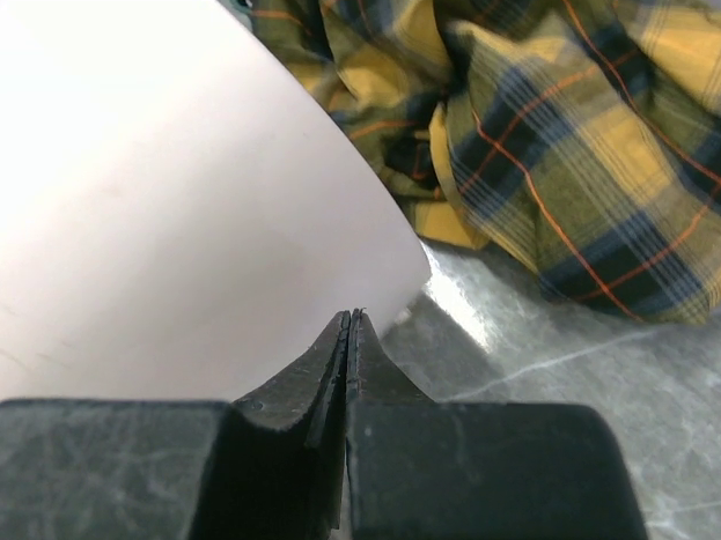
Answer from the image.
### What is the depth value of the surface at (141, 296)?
It's about 13.8cm away.

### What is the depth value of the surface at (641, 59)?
It's about 28.7cm away.

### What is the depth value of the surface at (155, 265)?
It's about 13.7cm away.

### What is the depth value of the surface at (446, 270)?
It's about 33.1cm away.

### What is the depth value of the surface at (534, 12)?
It's about 28.3cm away.

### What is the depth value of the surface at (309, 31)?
It's about 36.8cm away.

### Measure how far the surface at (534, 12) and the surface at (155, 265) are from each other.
approx 27.8cm

